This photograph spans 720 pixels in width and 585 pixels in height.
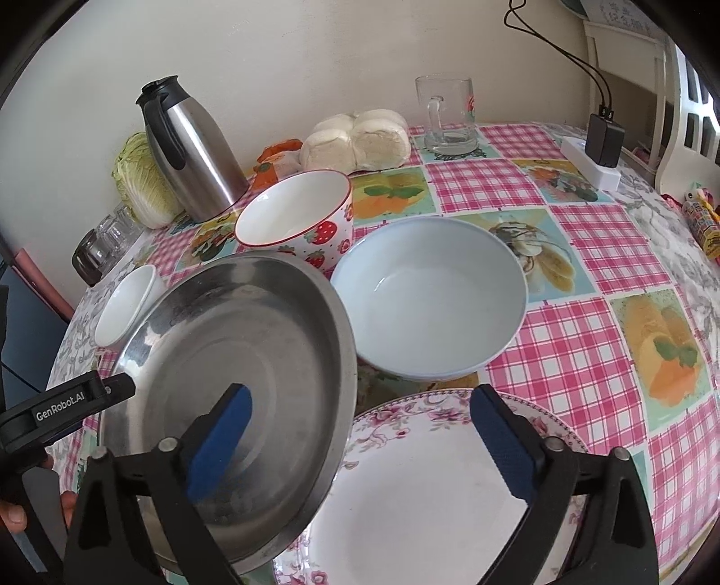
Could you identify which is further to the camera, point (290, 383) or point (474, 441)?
point (290, 383)

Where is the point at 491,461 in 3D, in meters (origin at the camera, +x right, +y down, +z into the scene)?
(0.075, 0.085, 0.125)

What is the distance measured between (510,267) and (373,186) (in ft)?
0.734

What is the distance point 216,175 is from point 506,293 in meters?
0.442

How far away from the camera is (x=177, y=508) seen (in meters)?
0.042

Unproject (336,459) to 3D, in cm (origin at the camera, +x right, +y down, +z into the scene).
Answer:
(-0.9, 5.9, 9.7)

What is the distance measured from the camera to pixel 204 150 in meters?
0.331

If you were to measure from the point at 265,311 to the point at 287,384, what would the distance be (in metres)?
0.062

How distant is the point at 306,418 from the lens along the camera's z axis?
0.477 feet

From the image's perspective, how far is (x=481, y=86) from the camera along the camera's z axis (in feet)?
1.217

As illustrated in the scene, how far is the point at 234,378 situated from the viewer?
17.5cm

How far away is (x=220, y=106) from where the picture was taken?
15.73 inches

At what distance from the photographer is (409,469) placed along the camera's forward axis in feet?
0.445

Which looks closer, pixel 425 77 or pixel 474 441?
pixel 474 441

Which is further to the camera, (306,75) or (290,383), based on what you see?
(306,75)

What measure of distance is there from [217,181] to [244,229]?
23.2 centimetres

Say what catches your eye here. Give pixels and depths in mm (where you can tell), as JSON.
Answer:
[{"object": "pale blue bowl", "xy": [432, 297], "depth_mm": 176}, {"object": "steel plate", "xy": [234, 360], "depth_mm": 184}, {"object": "charger", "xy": [603, 149]}, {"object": "glass mug", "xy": [450, 117]}, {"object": "strawberry-print bowl", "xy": [297, 216], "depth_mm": 283}, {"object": "floral-rimmed plate", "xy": [428, 495], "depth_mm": 125}]

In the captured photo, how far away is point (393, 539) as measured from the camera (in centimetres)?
11.3
